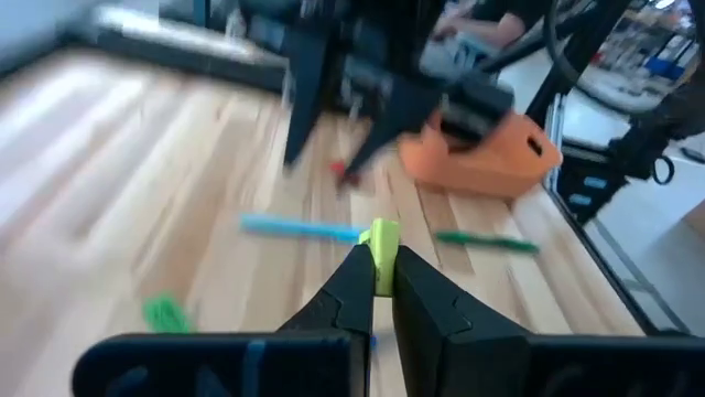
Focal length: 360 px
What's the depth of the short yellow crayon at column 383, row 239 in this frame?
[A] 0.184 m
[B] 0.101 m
[B]
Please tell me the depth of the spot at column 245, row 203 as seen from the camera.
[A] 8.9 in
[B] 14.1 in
[B]
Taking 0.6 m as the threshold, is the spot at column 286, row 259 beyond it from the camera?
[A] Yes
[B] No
[B]
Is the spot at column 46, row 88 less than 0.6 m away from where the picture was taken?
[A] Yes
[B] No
[A]
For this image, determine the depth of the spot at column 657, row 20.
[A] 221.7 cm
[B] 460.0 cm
[B]
